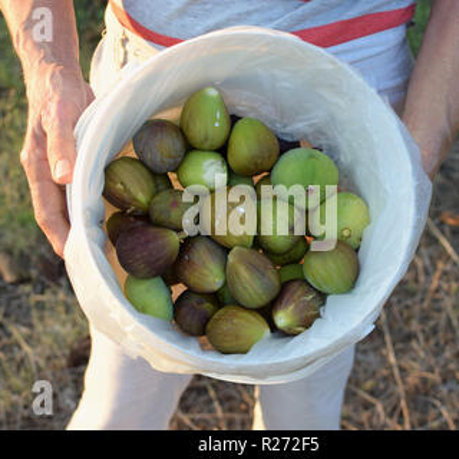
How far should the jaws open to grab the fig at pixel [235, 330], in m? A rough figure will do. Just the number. 0.05
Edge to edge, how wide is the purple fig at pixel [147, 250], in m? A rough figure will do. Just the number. 0.05
